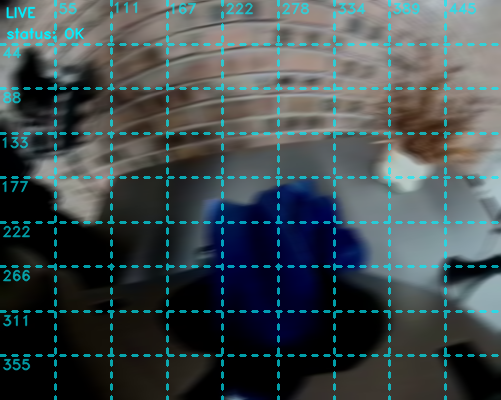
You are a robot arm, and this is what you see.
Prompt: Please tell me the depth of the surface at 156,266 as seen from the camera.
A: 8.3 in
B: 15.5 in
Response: A: 8.3 in

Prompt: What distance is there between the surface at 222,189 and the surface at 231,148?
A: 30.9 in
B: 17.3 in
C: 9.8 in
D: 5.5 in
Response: C: 9.8 in

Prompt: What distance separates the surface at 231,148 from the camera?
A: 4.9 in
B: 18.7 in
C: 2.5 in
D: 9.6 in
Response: B: 18.7 in

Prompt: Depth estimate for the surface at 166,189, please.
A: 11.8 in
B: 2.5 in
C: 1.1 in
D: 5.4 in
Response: A: 11.8 in

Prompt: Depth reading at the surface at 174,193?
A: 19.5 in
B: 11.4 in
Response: B: 11.4 in

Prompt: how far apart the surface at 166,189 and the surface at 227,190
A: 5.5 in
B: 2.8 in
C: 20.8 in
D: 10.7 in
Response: A: 5.5 in

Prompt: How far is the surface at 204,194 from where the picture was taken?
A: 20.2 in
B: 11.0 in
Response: B: 11.0 in

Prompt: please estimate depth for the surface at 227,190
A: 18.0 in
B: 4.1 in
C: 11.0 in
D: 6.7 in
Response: C: 11.0 in

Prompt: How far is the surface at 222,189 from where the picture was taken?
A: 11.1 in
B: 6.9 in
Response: A: 11.1 in

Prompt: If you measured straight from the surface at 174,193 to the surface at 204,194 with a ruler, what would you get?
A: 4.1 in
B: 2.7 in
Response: B: 2.7 in

